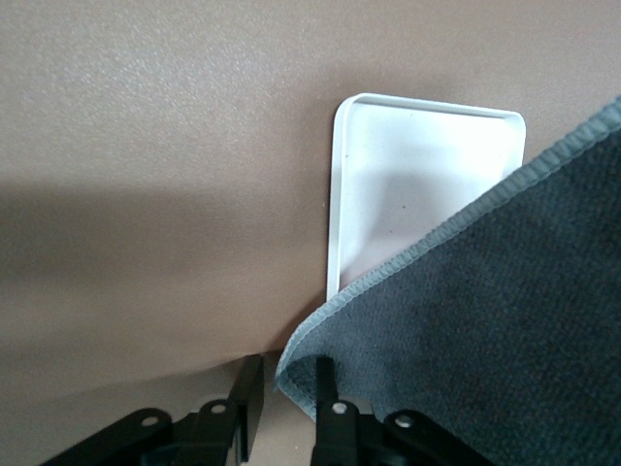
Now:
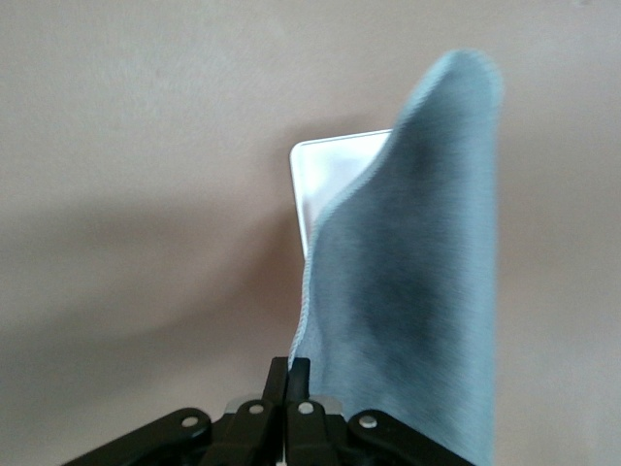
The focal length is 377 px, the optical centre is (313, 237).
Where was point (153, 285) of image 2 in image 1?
[17, 330]
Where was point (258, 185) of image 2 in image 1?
[270, 160]
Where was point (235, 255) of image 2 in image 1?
[205, 285]
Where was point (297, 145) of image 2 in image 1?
[351, 98]
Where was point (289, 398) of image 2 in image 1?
on the gripper
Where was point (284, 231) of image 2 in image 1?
[301, 252]
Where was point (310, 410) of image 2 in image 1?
on the gripper
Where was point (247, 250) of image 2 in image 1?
[230, 279]
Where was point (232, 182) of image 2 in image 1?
[222, 142]
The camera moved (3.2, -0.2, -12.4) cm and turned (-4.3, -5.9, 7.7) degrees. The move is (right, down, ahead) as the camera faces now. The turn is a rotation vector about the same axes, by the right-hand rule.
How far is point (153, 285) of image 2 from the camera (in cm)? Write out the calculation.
Match in image 1: (17, 330)
Lens distortion: small
Without the rotation = (17, 330) rotated by (4.3, 5.9, -7.7) degrees = (91, 328)
Shift in x = 91 - 153 = -62 px
Pixels from centre = 91 - 313 = -222 px
Depth = (focal length * move right - pixels from centre * move ahead) / shift = (377 * 3.2 - (-222) * (-12.4)) / (-62) = (1206.4 - 2752.8) / (-62) = -1546.4 / (-62) = 24.9 cm
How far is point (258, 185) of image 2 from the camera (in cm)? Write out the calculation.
Match in image 1: (270, 160)
Lens distortion: small
Without the rotation = (270, 160) rotated by (4.3, 5.9, -7.7) degrees = (297, 135)
Shift in y = 135 - 185 = -50 px
Pixels from centre = 135 - 237 = -102 px
Depth = (focal length * move down - pixels from centre * move ahead) / shift = (377 * (-0.2) - (-102) * (-12.4)) / (-50) = (-75.4 - 1264.8) / (-50) = -1340.2 / (-50) = 26.8 cm
